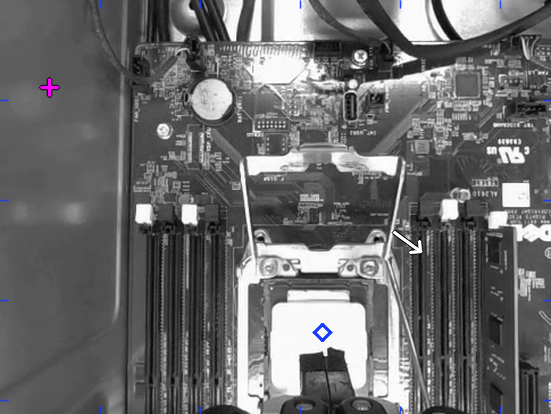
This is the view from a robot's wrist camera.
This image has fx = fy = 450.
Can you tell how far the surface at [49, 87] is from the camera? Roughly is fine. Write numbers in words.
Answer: Sixteen centimetres
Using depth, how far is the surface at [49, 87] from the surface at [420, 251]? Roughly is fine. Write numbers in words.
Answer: Seventeen centimetres
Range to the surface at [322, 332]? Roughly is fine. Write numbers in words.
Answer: Twenty-one centimetres
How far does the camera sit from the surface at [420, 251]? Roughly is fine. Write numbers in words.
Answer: Twenty-one centimetres
